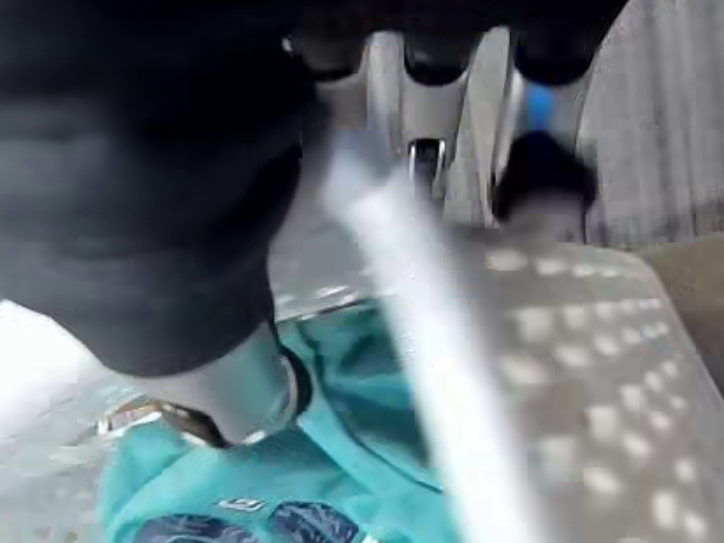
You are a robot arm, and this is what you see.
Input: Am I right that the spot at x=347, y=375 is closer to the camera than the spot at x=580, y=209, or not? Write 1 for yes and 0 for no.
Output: 0
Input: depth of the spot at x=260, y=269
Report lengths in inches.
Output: around 2.8 inches
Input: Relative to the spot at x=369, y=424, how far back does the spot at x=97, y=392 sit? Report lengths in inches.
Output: around 1.1 inches
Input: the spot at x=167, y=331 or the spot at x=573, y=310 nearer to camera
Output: the spot at x=167, y=331
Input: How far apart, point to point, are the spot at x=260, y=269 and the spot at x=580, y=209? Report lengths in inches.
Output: around 3.3 inches
